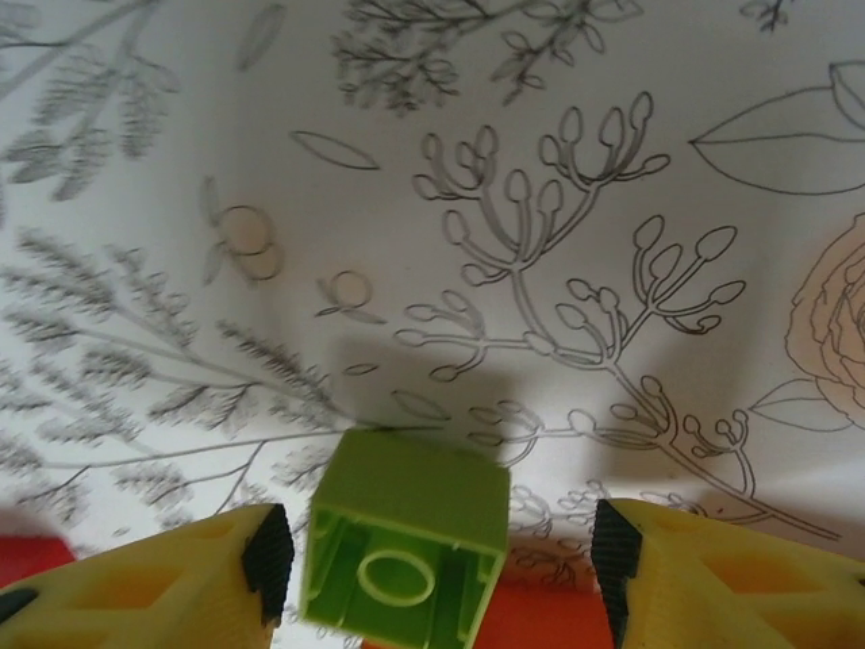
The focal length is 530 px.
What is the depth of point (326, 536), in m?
0.09
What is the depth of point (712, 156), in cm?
7.3
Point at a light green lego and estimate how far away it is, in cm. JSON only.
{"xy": [407, 546], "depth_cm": 8.7}
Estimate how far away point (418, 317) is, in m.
0.09
